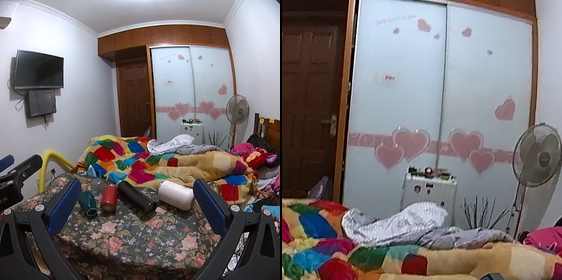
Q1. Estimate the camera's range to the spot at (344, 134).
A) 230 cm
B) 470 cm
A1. A)

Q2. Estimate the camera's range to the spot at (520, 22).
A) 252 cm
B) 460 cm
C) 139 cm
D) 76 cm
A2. A)

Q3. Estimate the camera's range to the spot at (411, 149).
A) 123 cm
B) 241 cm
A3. B)

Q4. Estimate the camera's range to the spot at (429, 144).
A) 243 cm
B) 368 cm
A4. A)

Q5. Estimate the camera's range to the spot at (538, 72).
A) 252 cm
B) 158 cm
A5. A)

